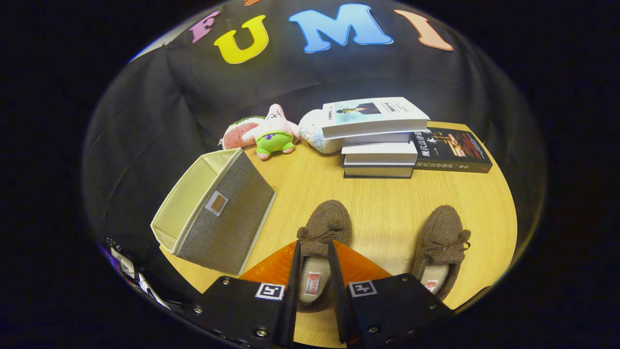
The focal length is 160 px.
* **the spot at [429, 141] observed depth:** 0.343 m.
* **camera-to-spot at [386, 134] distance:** 0.301 m.
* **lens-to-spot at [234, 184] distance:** 0.274 m.
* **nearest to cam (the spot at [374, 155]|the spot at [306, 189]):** The spot at [374, 155].
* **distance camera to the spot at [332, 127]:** 0.307 m.
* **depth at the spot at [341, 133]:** 0.316 m.
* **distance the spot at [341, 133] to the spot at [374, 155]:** 0.087 m.
